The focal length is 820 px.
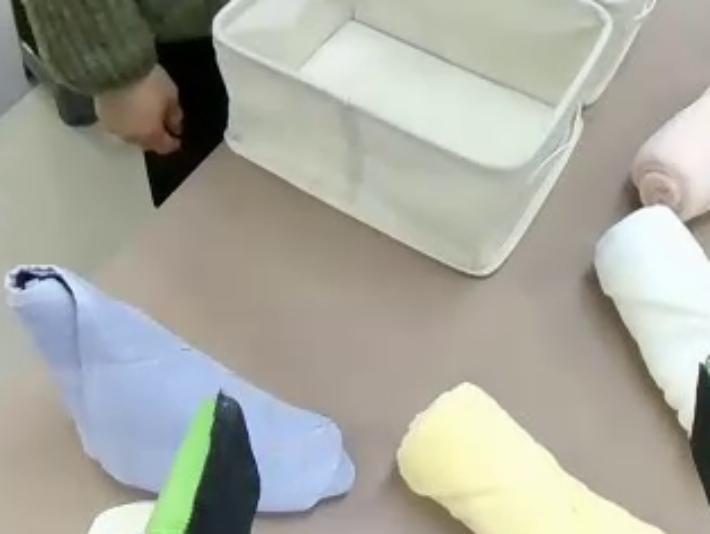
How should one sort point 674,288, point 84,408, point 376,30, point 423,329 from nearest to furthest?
point 84,408 < point 674,288 < point 423,329 < point 376,30

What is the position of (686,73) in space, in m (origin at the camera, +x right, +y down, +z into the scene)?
(0.354, -0.200, 0.808)

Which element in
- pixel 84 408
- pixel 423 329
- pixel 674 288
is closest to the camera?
pixel 84 408

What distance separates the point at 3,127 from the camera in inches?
74.37

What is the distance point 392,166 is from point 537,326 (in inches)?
6.93

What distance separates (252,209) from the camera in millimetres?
706

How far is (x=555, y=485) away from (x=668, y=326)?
0.156 m

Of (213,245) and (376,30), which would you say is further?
(376,30)

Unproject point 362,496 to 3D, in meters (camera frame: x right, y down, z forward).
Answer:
(0.005, 0.166, 0.579)

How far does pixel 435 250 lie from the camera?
672mm

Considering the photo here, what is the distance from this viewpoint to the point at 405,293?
0.666 metres

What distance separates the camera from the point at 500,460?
0.518 m

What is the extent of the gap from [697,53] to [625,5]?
8.30 inches

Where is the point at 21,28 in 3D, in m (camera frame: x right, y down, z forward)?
(-0.836, -0.573, 1.865)

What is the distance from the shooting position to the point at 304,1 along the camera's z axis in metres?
0.734

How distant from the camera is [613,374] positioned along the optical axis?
629mm

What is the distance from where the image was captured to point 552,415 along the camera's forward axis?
61.2cm

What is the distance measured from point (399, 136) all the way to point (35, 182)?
4.742ft

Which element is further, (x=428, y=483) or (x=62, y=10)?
(x=62, y=10)

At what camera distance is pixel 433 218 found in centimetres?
64.1

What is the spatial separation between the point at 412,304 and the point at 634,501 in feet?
0.769

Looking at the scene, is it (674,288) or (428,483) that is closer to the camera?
(428,483)

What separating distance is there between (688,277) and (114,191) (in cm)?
146.2
